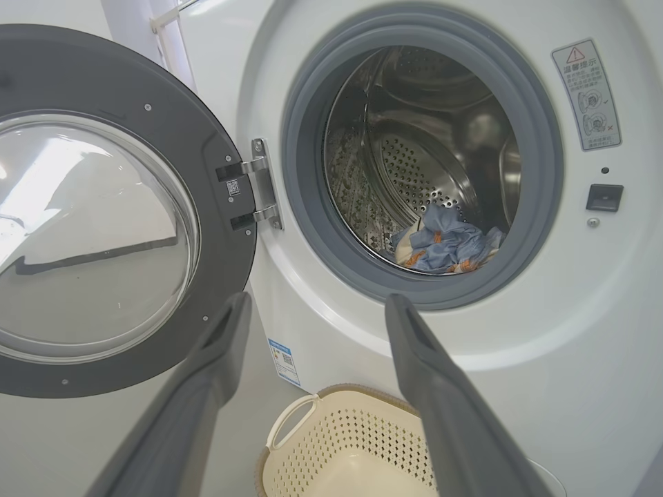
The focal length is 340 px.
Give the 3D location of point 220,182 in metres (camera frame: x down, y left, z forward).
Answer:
(-0.086, 0.147, 0.439)

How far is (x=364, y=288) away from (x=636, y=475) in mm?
339

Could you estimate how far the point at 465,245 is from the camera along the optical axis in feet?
1.544

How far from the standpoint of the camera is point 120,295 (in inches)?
15.85

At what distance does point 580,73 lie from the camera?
0.821 feet

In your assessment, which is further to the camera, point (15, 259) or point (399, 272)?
point (399, 272)

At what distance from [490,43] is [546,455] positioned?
1.424ft

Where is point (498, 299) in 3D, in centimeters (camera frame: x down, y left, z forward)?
(5.5, -17.7, 37.2)

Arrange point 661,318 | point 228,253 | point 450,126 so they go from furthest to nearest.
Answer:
point 450,126, point 228,253, point 661,318

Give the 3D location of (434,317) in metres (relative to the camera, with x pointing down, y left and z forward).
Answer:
(0.086, -0.126, 0.432)

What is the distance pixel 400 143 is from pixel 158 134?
44.8 centimetres

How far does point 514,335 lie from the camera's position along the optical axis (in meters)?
0.374

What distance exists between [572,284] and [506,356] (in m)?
0.112

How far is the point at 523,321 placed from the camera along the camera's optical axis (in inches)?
14.30

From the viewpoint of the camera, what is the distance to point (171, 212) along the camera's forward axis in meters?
0.402

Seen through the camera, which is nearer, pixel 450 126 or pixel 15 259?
pixel 15 259

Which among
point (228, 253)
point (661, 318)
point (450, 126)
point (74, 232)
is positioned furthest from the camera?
point (450, 126)

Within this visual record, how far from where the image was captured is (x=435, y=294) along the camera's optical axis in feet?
1.361

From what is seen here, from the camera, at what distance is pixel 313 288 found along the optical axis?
0.536m

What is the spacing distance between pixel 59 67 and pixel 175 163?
0.144m

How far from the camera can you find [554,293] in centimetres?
33.2

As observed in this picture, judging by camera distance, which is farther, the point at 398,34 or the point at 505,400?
the point at 505,400

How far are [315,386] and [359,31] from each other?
0.569 m
